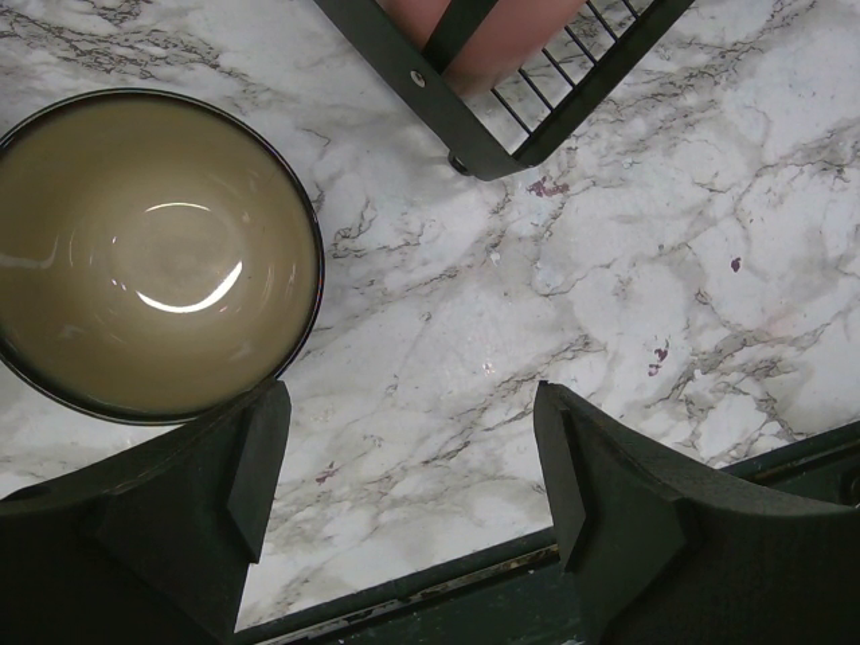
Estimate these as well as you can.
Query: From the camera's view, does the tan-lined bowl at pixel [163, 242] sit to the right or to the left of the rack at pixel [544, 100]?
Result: left
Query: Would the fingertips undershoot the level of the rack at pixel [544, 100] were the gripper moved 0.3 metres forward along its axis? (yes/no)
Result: No.
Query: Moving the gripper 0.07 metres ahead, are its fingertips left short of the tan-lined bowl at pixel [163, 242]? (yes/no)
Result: Yes.
